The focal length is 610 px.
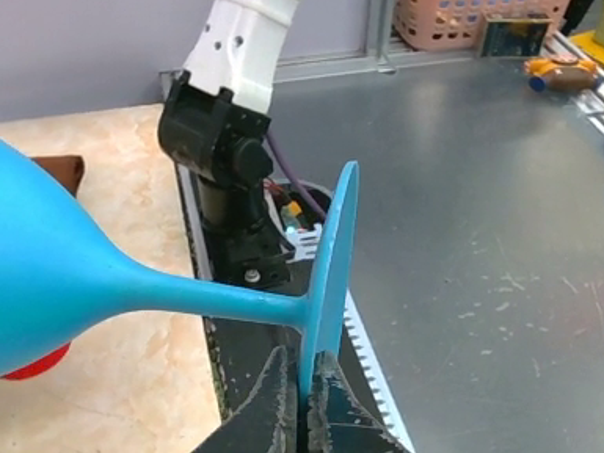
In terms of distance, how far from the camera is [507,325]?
527 millimetres

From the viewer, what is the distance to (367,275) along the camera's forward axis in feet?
1.87

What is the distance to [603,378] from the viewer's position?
48.7 cm

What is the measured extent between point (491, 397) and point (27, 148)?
22.59 inches

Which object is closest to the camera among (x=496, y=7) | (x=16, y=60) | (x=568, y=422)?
(x=568, y=422)

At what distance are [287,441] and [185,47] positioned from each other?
783mm

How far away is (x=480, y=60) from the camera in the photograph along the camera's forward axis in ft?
2.88

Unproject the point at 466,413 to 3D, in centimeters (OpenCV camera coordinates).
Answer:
(12.8, 14.5, 46.2)

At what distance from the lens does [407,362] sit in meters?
0.50

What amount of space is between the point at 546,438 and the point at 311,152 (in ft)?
1.31

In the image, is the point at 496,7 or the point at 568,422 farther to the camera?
the point at 496,7

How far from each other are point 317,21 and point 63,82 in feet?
1.10

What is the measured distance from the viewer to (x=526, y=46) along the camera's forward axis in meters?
0.87

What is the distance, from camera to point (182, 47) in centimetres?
81.3

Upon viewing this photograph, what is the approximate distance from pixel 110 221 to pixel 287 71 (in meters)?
0.34

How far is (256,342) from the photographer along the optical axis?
1.681ft

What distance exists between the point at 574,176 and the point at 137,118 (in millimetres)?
517

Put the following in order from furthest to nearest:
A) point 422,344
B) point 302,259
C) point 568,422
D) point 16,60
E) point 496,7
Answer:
1. point 496,7
2. point 16,60
3. point 302,259
4. point 422,344
5. point 568,422

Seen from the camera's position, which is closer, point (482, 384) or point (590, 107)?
point (482, 384)

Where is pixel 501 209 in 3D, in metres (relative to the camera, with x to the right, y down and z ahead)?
(0.207, -0.017, 0.641)

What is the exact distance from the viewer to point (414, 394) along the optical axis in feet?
1.56

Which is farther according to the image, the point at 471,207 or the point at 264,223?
the point at 471,207

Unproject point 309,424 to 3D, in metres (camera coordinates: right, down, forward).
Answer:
(0.001, 0.033, 0.098)
